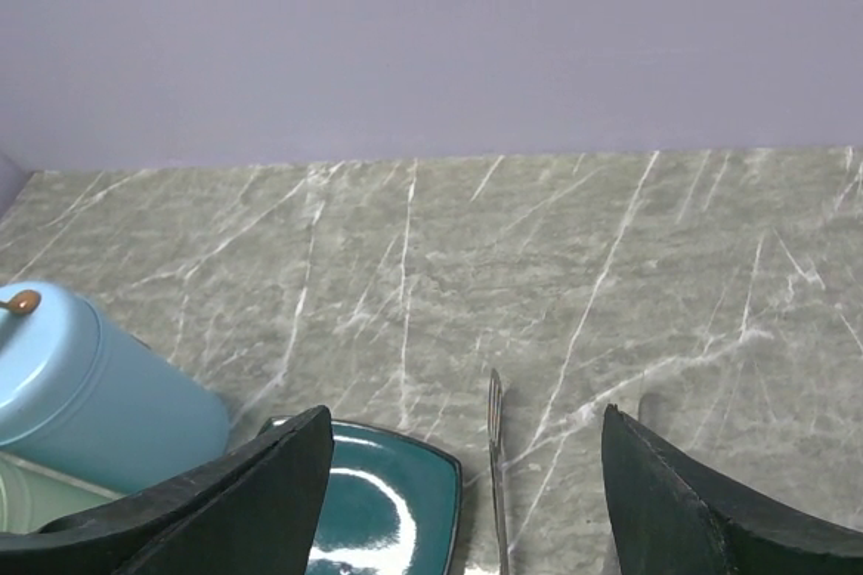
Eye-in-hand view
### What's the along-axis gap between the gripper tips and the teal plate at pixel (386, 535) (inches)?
Close to 3.0in.

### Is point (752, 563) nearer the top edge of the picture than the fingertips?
No.

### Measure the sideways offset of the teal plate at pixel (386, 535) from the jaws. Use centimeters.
6.2cm left or so.

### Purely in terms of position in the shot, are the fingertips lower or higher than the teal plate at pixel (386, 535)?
In the shot, the fingertips appear higher than the teal plate at pixel (386, 535).

